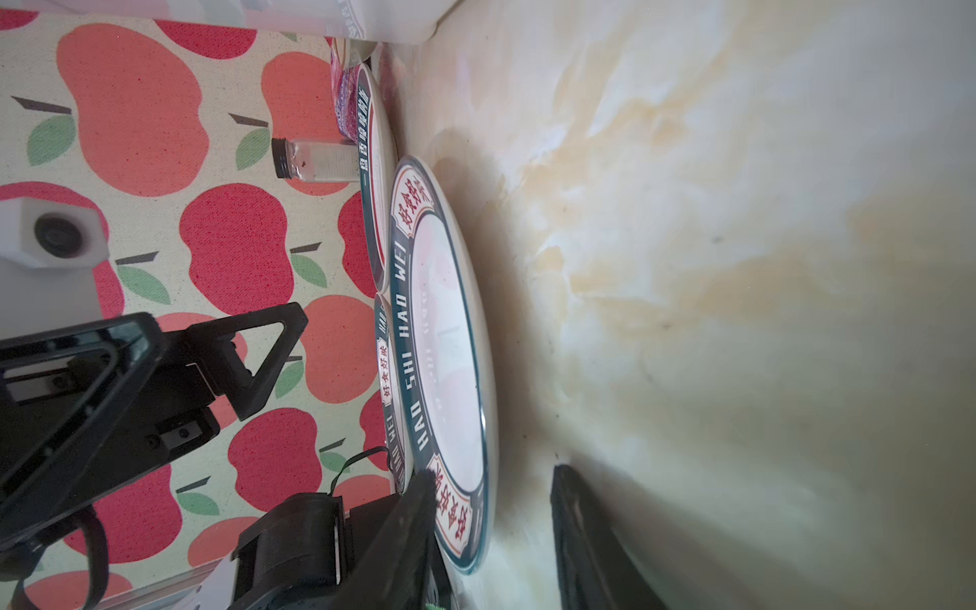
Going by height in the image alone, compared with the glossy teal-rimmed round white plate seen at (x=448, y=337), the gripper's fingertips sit lower.
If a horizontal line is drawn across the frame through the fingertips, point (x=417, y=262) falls above it.
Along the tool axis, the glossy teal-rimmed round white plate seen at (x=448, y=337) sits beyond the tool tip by 9 centimetres.
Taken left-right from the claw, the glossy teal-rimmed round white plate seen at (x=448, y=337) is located 2 centimetres to the left.
